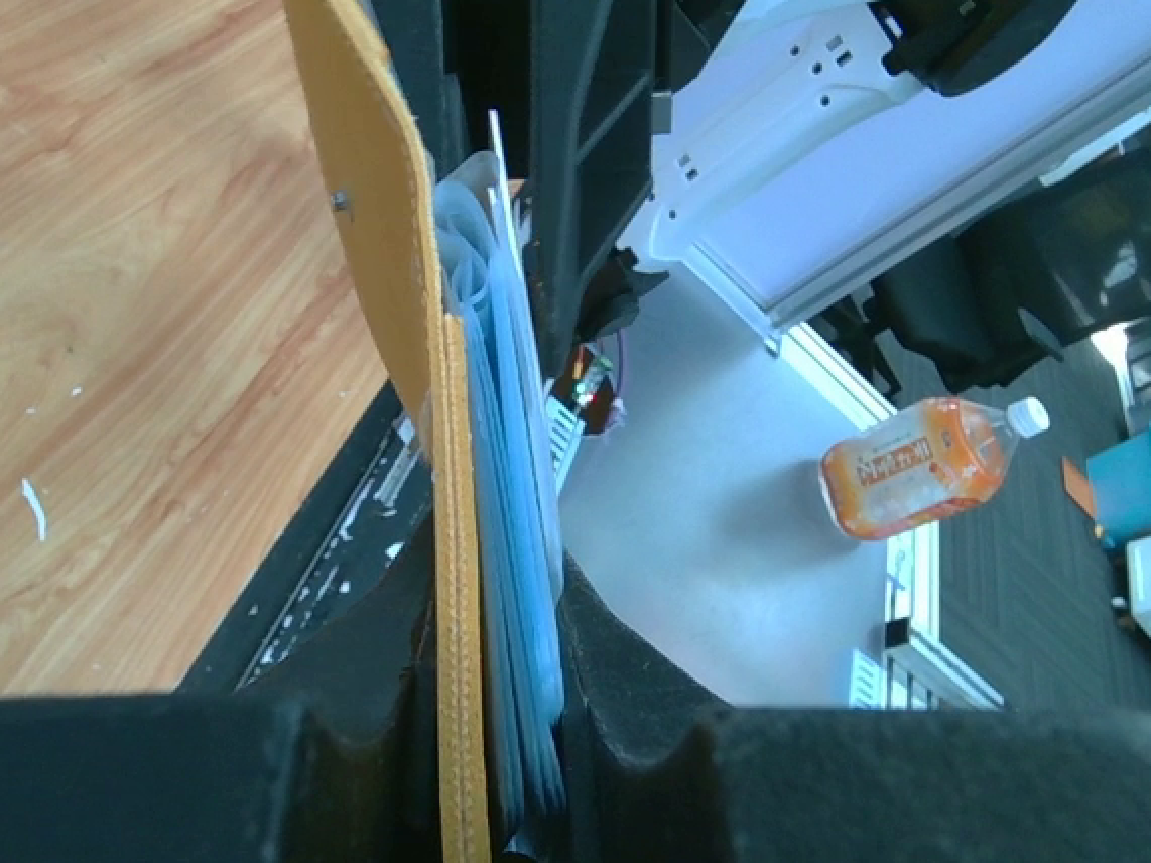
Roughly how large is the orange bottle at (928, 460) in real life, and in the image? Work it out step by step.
True size ≈ 20.0 cm
Opposite edges: (826, 496), (1047, 420)
Size in pixels = √((1047 − 826)² + (496 − 420)²) = 234 px
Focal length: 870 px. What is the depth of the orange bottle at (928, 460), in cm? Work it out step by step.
Depth = focal length × true size ÷ size in pixels = 870 × 20.0 ÷ 234 = 74.4 cm
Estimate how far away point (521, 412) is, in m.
0.101
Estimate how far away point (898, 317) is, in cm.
226.1
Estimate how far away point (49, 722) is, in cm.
3.4
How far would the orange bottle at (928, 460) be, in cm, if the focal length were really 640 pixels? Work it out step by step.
Depth = focal length × true size ÷ size in pixels = 640 × 20.0 ÷ 234 = 54.7 cm
